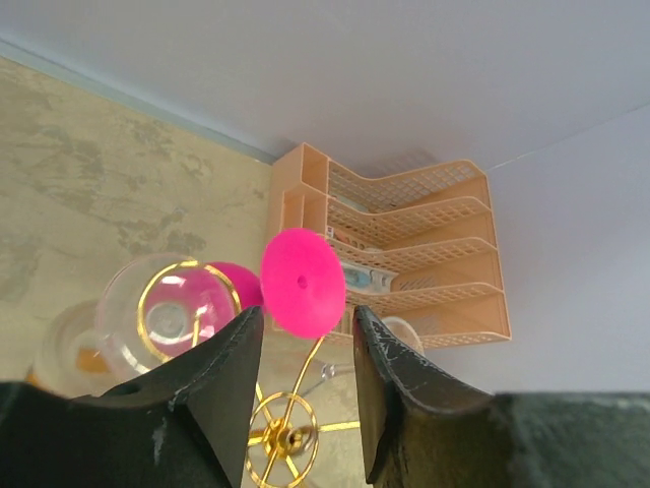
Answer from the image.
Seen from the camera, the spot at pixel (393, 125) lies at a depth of 28 in.
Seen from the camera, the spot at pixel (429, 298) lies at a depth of 28 in.
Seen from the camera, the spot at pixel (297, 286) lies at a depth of 10 in.
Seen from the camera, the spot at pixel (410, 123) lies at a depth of 28 in.
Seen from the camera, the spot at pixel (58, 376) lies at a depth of 9 in.
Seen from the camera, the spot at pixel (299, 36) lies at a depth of 20 in.
